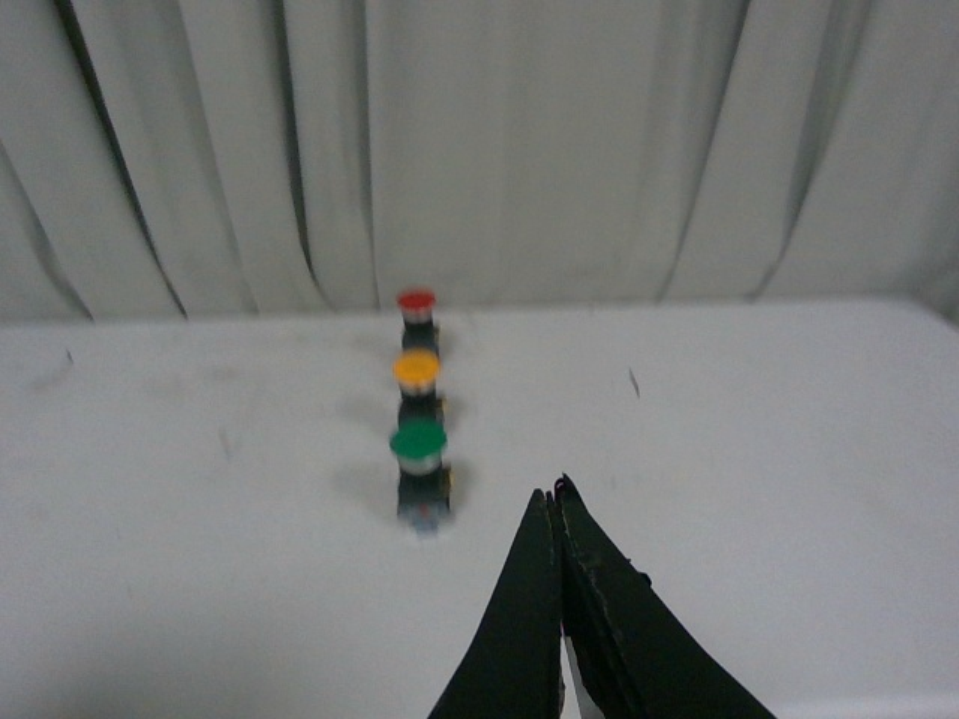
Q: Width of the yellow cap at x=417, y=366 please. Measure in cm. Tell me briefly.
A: Edge to edge, the yellow cap at x=417, y=366 spans 3.5 cm.
